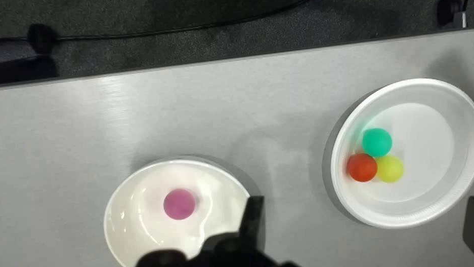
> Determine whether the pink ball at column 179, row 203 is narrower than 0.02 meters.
Nope.
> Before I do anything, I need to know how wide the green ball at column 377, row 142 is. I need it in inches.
1.6
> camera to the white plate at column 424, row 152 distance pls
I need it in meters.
0.540
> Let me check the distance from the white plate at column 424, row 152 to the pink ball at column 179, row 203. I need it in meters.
0.349
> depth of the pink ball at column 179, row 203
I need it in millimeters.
471
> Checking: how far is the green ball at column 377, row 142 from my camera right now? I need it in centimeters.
49.4
